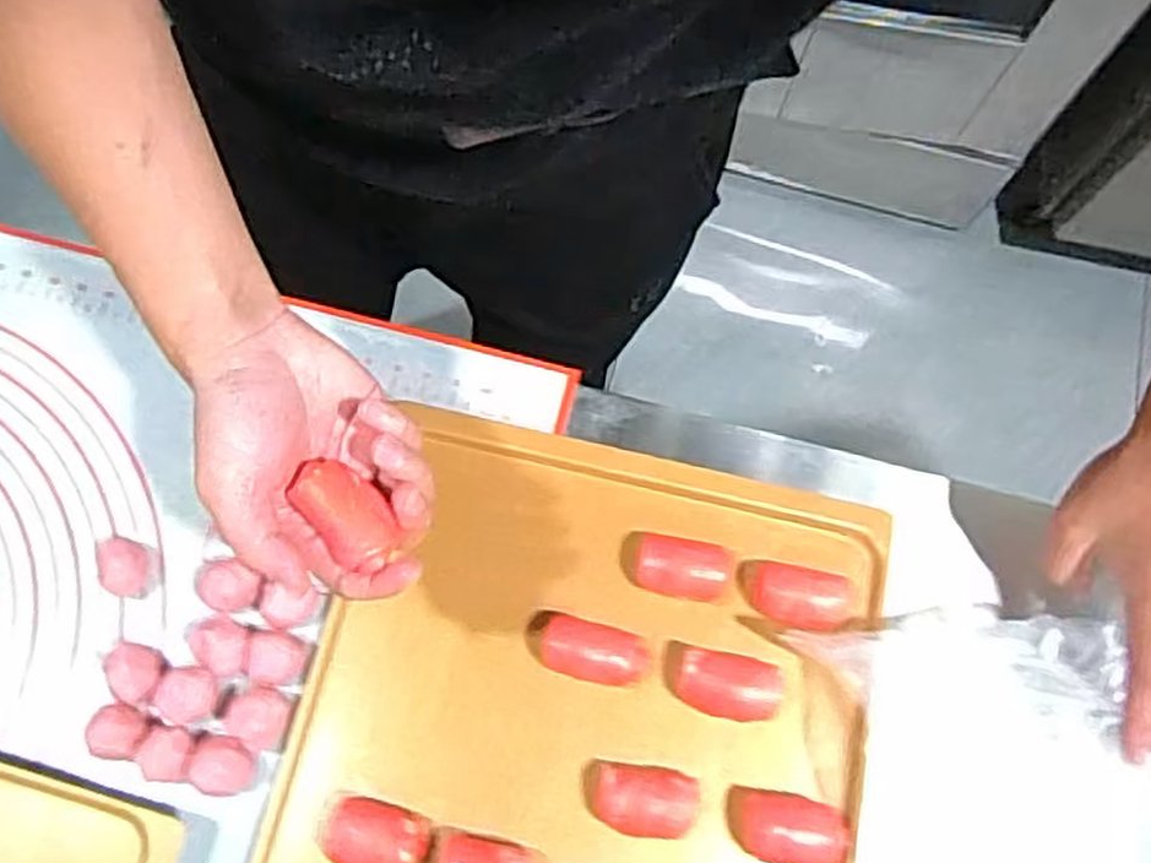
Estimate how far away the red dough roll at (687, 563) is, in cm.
53.5
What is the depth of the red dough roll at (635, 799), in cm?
49.4
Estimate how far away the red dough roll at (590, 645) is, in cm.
52.2
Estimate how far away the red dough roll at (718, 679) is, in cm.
51.3
